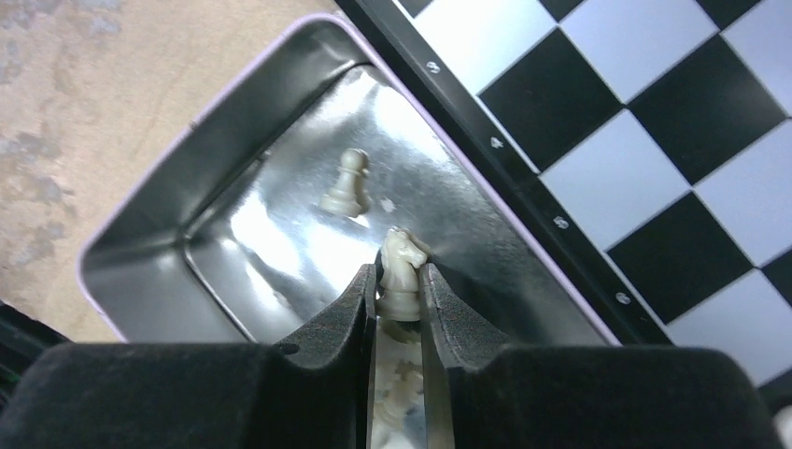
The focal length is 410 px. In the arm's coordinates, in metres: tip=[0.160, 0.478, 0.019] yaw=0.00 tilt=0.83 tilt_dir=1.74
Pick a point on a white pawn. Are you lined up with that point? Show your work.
White pawn: at (339, 201)
Spot straight below the gripper: (399, 272)
Offset right in the image ≈ -0.022 m
Offset up in the image ≈ 0.026 m
Image right, in the arm's axes = (cos(yaw), sin(yaw)) = (cos(0.00), sin(0.00)) = (1.000, 0.000)
Image up, in the arm's axes = (-sin(yaw), cos(yaw)) = (0.000, 1.000)
Move = offset right * image right + offset up * image up = -0.022 * (1.000, 0.000) + 0.026 * (0.000, 1.000) = (-0.022, 0.026) m
Target = tip + move = (0.160, 0.478) + (-0.022, 0.026) = (0.138, 0.504) m
Distance to move = sqrt((-0.022)^2 + 0.026^2) = 0.034 m
Lined up (within 0.02 m)? 0.034 >= 0.02, so no
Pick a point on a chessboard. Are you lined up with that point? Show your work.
Chessboard: at (630, 93)
Spot straight below the gripper: (399, 272)
Offset right in the image ≈ 0.074 m
Offset up in the image ≈ 0.059 m
Image right, in the arm's axes = (cos(yaw), sin(yaw)) = (cos(0.00), sin(0.00)) = (1.000, 0.000)
Image up, in the arm's axes = (-sin(yaw), cos(yaw)) = (0.000, 1.000)
Move = offset right * image right + offset up * image up = 0.074 * (1.000, 0.000) + 0.059 * (0.000, 1.000) = (0.074, 0.059) m
Target = tip + move = (0.160, 0.478) + (0.074, 0.059) = (0.234, 0.537) m
Distance to move = sqrt(0.074^2 + 0.059^2) = 0.095 m
Lined up (within 0.02 m)? 0.095 >= 0.02, so no
